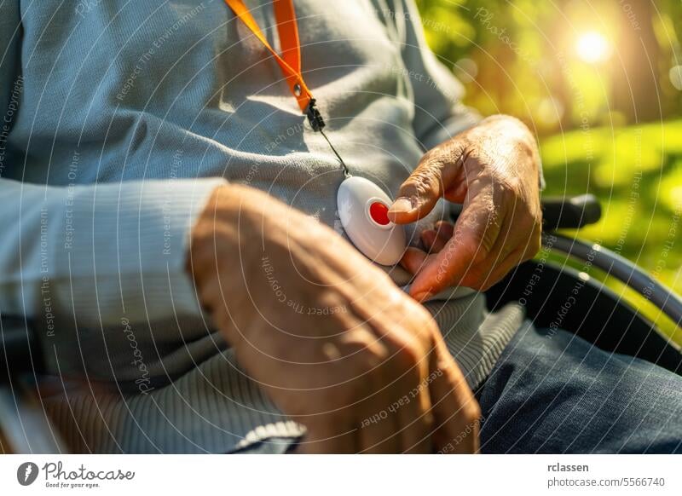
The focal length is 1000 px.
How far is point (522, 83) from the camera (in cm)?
73.5
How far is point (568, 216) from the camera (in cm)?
72.4
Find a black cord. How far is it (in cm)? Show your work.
Pixel: (337, 155)
Opposite edges: (320, 128), (349, 175)
Apparent size = sqrt((349 - 320)**2 + (175 - 128)**2) = 55 px
Actual size ~ 3.4 cm
Depth = focal length * actual size / apparent size = 1000 * 3.4 / 55 = 61.8 cm
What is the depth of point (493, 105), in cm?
72.4
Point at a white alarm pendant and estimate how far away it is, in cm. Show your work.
Pixel: (370, 221)
Opposite edges: (346, 178), (394, 264)
Apparent size = sqrt((394 - 346)**2 + (264 - 178)**2) = 98 px
Actual size ~ 6.0 cm
Depth = focal length * actual size / apparent size = 1000 * 6.0 / 98 = 61.2 cm
